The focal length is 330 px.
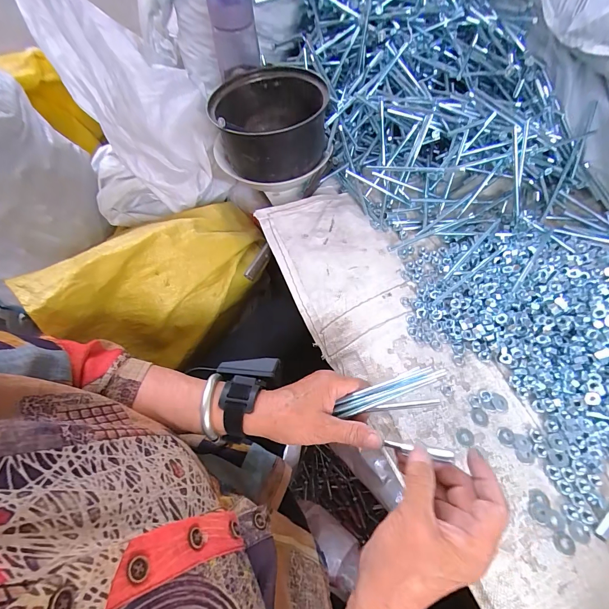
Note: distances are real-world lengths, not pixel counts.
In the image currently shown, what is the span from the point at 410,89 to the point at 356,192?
16.5 cm

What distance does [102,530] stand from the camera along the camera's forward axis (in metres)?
0.20

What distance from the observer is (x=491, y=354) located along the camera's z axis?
0.40m

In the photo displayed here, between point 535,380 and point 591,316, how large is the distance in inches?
3.88

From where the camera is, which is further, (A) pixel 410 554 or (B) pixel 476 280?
(B) pixel 476 280

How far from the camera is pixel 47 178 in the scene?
0.45 metres

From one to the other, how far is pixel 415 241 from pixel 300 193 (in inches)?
8.01

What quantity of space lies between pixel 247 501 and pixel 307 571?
0.359 ft

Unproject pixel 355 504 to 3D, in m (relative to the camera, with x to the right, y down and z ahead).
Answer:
(0.106, 0.416, 0.682)

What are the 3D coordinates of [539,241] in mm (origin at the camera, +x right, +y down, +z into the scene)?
(324, -87, 452)

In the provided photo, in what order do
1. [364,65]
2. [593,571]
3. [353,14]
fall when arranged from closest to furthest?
1. [593,571]
2. [353,14]
3. [364,65]

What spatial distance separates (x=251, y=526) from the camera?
299 millimetres

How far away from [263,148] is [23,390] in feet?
1.16

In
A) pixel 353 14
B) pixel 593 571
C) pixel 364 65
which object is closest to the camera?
pixel 593 571

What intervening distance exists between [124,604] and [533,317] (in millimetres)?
466

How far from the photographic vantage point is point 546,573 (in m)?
0.31

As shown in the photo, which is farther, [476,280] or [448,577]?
[476,280]

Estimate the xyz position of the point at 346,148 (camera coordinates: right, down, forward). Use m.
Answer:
(0.065, -0.245, 0.512)

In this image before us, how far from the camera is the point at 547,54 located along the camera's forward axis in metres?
0.47

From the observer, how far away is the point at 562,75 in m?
0.47

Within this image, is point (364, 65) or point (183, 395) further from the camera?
point (364, 65)

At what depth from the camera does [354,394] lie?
330 millimetres

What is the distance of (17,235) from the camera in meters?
0.44
